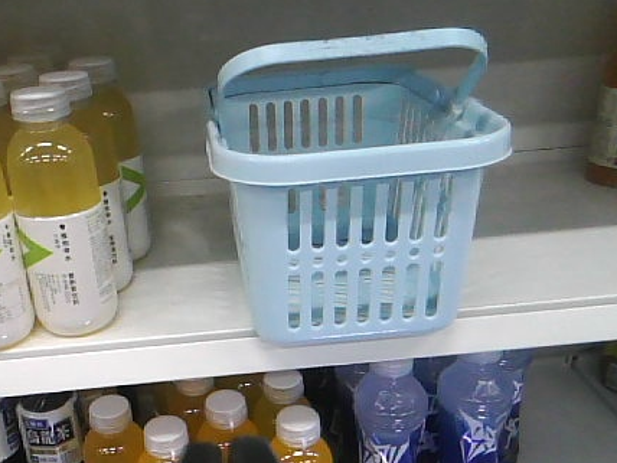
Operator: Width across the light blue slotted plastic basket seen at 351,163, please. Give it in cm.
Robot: Around 16.0 cm across.
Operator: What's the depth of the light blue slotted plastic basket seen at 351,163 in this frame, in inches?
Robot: The camera is 17.0 in from the light blue slotted plastic basket seen at 351,163.
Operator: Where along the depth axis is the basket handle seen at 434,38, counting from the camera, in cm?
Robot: It's roughly 42.9 cm from the lens.
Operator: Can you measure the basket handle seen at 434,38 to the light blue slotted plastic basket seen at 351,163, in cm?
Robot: About 8.9 cm, straight-line.
